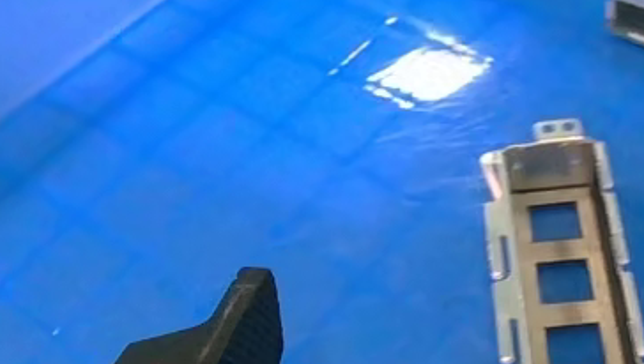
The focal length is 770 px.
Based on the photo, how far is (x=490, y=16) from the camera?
282 millimetres

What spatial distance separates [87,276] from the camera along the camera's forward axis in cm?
24.7

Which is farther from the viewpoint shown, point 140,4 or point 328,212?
point 140,4

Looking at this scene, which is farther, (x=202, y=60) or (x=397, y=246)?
(x=202, y=60)

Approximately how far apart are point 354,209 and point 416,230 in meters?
0.02

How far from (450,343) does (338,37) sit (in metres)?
0.14

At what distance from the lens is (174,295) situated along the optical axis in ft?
0.77

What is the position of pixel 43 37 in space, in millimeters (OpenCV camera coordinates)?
(-97, -51, 307)

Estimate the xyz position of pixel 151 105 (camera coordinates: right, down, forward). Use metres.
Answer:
(-0.058, -0.026, 0.291)

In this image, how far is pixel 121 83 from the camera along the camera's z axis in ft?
0.99

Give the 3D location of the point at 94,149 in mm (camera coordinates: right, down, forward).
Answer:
(-75, -10, 283)

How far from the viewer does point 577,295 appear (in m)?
0.19

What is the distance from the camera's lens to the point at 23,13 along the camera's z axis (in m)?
0.30

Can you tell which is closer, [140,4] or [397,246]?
[397,246]

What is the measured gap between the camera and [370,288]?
0.720 feet

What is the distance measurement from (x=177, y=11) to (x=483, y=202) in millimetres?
156

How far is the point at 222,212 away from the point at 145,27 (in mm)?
104

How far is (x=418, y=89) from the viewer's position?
0.27 metres

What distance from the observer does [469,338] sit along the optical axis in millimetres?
202

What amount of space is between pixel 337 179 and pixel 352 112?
29 millimetres

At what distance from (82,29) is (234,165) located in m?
0.09
